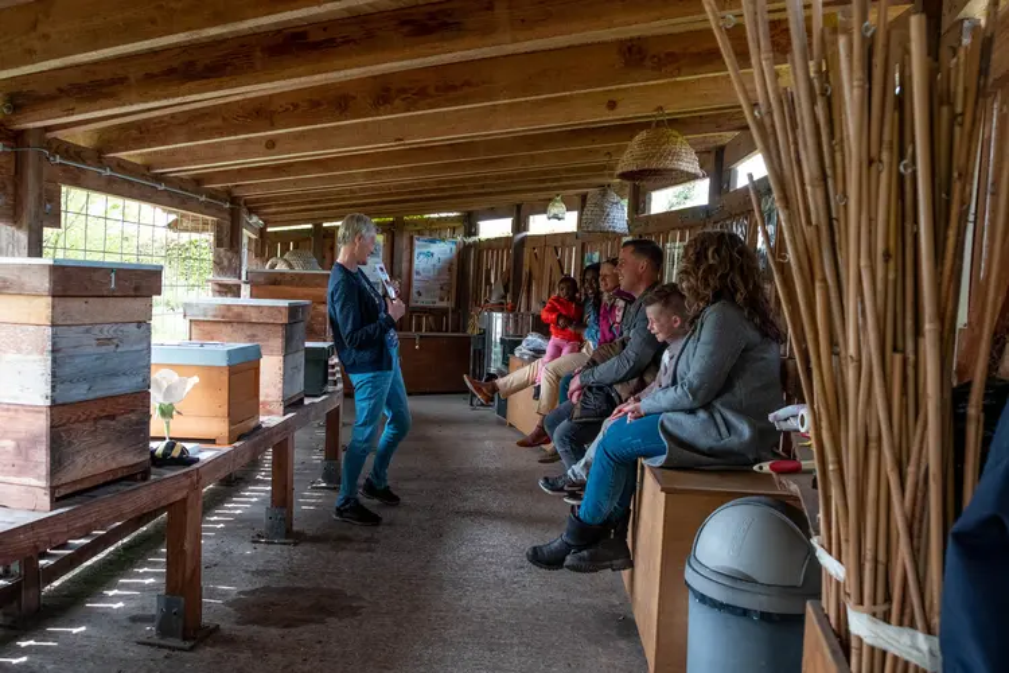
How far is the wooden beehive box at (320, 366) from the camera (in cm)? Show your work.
Endpoints: (318, 341), (318, 396)
Actual size ≈ 32.9 cm
Apparent size = 396 - 341 = 55 px
Focal length ≈ 790 px
Distance = focal length × actual size / apparent size = 790 × 32.9 / 55 = 472.6 cm
